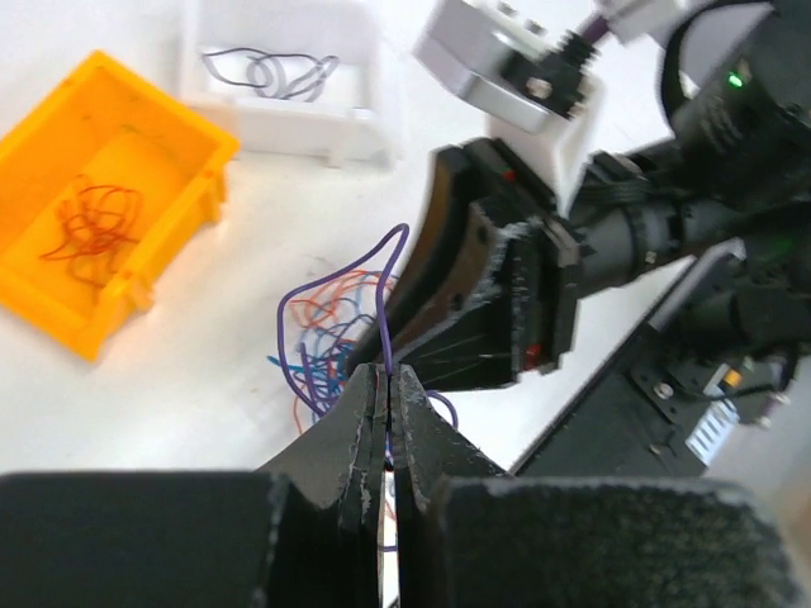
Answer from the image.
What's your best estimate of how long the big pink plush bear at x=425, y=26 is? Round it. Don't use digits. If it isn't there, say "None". None
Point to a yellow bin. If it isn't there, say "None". x=17, y=285
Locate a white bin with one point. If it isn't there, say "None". x=271, y=127
